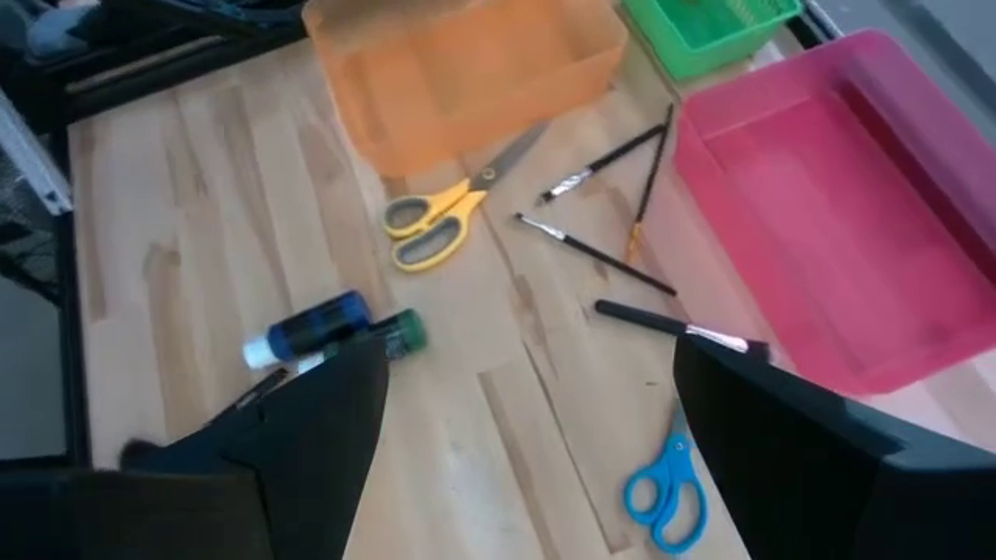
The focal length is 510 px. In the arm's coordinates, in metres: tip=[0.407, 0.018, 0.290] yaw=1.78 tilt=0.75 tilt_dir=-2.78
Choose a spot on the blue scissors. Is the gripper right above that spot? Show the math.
Blue scissors: pixel (669, 472)
Where the gripper would land: (567, 446)
Offset right in the image ≈ 0.074 m
Offset up in the image ≈ -0.019 m
Image right, in the arm's axes = (cos(yaw), sin(yaw)) = (cos(1.78), sin(1.78)) = (-0.208, 0.978)
Image up, in the arm's axes = (-sin(yaw), cos(yaw)) = (-0.978, -0.208)
Move = offset right × image right + offset up × image up = 0.074 × (-0.208, 0.978) + (-0.019) × (-0.978, -0.208) = (0.003, 0.076) m
Goal = tip + move = (0.407, 0.018) + (0.003, 0.076) = (0.410, 0.094) m
Distance to move = √(0.003² + 0.076²) = 0.076 m
Lined up (within 0.02 m)? 0.076 ≥ 0.02, so no
